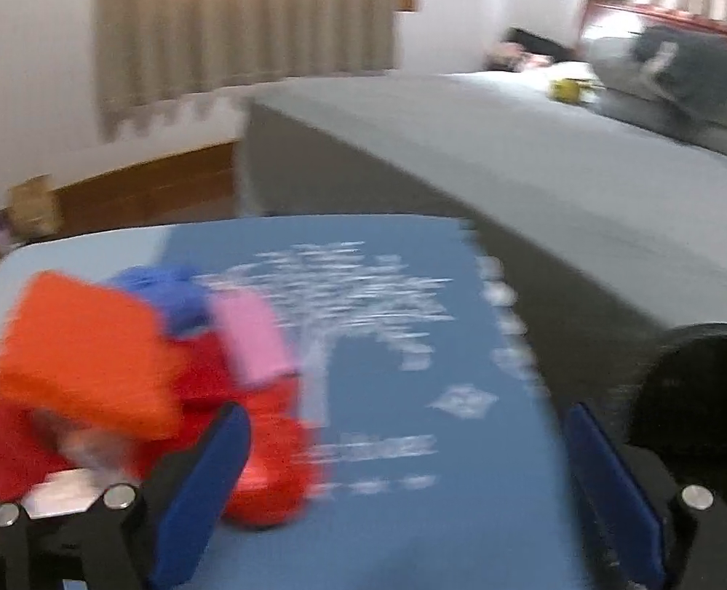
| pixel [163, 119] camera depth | 188.9 centimeters |
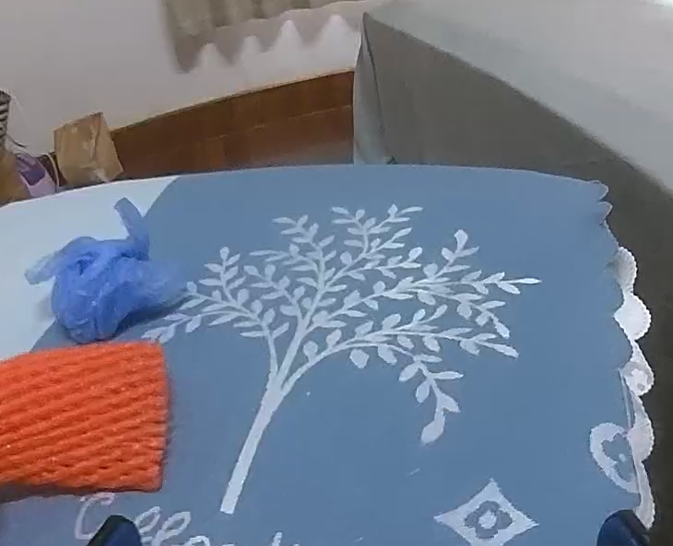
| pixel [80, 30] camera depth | 183.3 centimeters |
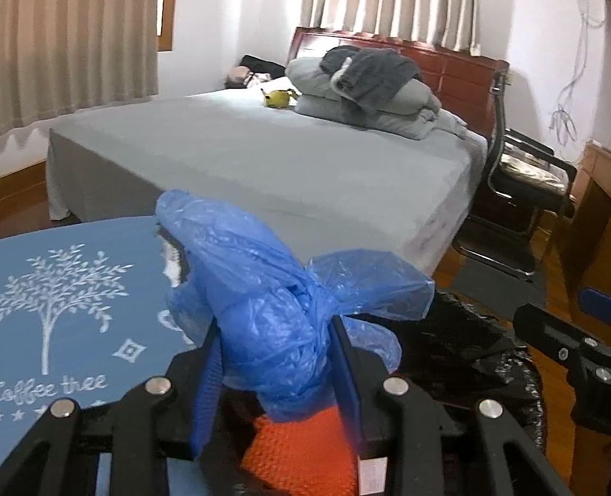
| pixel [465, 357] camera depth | 34.2 centimeters |
